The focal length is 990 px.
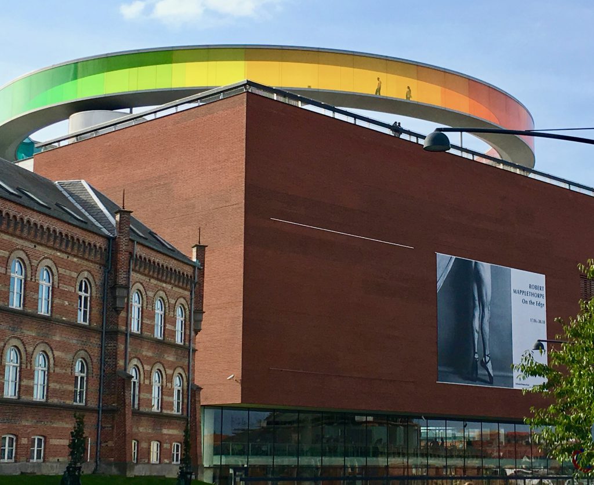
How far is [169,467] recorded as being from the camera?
43.5 metres

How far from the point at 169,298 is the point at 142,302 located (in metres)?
2.47

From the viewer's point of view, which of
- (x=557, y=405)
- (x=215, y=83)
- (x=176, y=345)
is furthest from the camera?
(x=215, y=83)

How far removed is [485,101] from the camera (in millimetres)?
61562

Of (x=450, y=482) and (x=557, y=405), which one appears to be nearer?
(x=557, y=405)

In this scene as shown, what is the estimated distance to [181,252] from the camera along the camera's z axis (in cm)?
4969

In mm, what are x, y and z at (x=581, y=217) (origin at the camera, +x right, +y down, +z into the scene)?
(19267, -1689, 67312)

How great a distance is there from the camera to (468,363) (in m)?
56.7

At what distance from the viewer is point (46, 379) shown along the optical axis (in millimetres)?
36719

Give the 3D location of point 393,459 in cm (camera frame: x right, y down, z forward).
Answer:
(523, 1184, 5412)

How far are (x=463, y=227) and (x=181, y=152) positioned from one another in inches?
688

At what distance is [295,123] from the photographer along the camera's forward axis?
50.4 metres

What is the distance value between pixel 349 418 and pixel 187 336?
11640 mm

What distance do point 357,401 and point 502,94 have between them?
935 inches

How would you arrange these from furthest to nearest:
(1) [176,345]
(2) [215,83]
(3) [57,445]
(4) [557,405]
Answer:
(2) [215,83], (1) [176,345], (3) [57,445], (4) [557,405]

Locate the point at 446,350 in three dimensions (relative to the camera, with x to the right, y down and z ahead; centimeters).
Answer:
(837, 608, 5572)

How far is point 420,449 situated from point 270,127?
66.4ft

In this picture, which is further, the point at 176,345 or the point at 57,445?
the point at 176,345

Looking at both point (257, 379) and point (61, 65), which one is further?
point (61, 65)

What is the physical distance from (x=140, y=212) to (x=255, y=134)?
831 cm

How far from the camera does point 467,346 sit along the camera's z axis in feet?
186

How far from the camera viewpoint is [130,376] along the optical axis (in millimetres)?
39938

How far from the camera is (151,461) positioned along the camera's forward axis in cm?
4222
